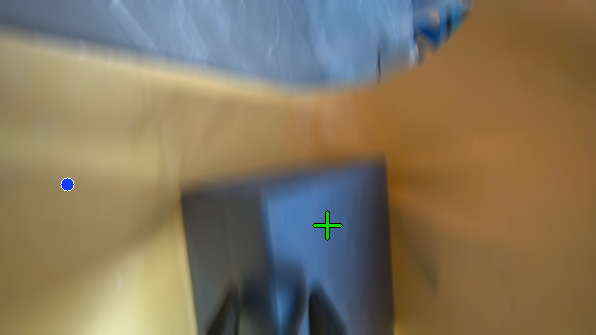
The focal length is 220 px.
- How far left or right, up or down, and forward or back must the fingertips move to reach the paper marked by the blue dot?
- 9.0 cm to the left; 4.0 cm up; 2.5 cm forward
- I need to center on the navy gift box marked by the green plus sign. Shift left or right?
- right
